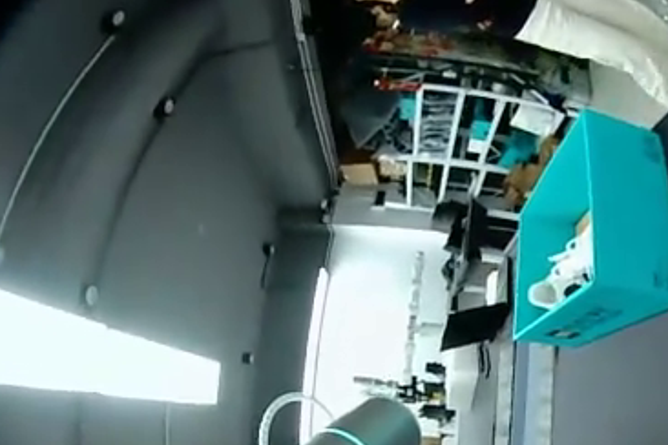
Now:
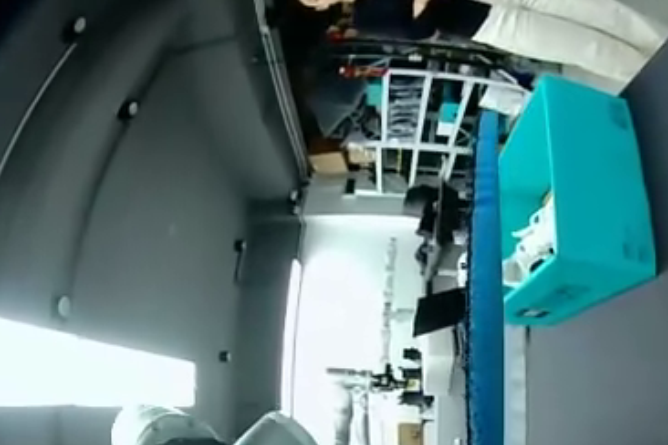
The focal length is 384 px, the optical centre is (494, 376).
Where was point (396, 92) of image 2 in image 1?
[429, 107]
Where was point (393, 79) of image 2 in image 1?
[426, 94]
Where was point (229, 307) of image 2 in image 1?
[254, 310]
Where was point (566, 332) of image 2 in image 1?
[594, 353]
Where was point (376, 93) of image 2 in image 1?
[410, 108]
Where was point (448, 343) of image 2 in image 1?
[473, 359]
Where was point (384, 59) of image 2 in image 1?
[418, 74]
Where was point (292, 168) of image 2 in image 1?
[323, 177]
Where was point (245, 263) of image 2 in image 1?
[272, 268]
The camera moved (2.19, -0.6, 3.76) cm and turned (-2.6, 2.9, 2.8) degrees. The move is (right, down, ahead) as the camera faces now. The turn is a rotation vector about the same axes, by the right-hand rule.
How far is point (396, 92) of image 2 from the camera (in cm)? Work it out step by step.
In image 1: (429, 107)
Lens distortion: too large to triangulate
Depth by eye ≈ 258.2 cm
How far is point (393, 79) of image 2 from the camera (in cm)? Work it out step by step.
In image 1: (426, 94)
Lens distortion: too large to triangulate
Depth by eye ≈ 241.6 cm
